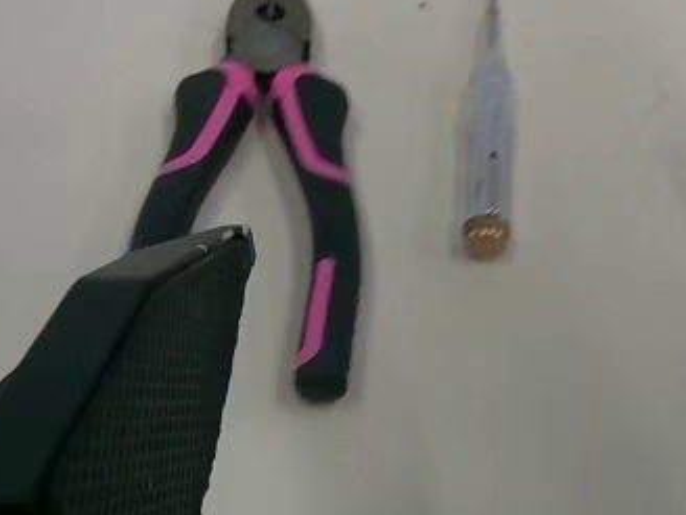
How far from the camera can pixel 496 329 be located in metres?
0.211

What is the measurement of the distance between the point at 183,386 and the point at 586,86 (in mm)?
220

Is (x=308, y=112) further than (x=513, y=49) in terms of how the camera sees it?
No

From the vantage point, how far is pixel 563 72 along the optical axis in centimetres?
27.1

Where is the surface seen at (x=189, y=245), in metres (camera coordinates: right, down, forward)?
(-0.016, -0.001, 0.091)

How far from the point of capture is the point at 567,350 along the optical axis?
20.8 cm

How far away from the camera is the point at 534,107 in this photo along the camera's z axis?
260 mm

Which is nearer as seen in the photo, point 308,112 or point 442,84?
point 308,112

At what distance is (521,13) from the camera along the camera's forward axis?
0.948ft

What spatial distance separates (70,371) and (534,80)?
0.227 m

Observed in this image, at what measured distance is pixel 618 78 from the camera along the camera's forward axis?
0.271m

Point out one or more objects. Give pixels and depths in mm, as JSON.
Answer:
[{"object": "pliers", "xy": [325, 193], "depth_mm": 215}]

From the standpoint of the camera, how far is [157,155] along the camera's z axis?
0.783ft

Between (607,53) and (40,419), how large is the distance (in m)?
0.258

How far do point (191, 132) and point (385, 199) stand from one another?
0.056 metres

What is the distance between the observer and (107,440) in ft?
0.226

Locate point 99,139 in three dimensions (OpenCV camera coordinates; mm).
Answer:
(-69, -34, 241)

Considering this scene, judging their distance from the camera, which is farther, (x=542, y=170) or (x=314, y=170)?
(x=542, y=170)
